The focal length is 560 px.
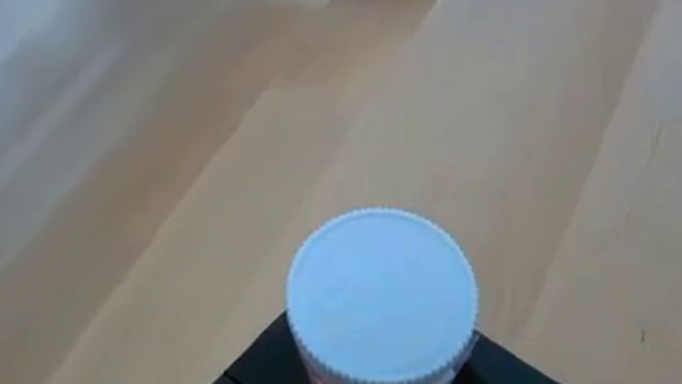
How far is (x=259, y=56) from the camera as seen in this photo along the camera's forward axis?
27.0 cm

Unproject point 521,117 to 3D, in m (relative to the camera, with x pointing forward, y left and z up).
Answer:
(0.233, -0.073, 0.030)

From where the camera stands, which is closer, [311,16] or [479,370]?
[479,370]

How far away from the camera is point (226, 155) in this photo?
24.0 cm

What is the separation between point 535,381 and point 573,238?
0.458 ft

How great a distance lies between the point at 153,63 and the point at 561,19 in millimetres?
191

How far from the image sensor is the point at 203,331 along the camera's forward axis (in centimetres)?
19.7

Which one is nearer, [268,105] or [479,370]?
[479,370]

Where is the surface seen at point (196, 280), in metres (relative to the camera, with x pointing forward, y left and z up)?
(0.208, 0.054, -0.034)

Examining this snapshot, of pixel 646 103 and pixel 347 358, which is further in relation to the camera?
pixel 646 103

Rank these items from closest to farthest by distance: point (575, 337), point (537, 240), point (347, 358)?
point (347, 358), point (575, 337), point (537, 240)

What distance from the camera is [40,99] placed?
27.2cm

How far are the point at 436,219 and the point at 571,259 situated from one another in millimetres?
49

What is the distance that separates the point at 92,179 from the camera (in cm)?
24.1

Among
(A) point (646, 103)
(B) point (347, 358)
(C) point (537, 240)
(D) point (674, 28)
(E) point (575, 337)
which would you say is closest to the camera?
(B) point (347, 358)

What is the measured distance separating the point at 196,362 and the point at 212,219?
5.8 centimetres

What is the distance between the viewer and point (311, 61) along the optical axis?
0.264 metres

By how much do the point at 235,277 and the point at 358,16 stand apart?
0.143 metres

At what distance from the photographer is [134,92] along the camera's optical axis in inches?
10.50

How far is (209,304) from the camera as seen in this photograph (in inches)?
7.97

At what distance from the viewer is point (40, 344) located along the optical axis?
0.201m

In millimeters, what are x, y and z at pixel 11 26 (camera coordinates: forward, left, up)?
(306, 179, 89)

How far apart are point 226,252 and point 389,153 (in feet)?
0.250
